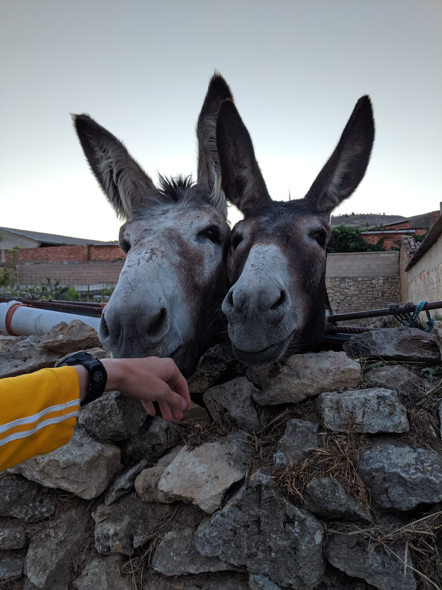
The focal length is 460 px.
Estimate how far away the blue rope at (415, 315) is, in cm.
124.0
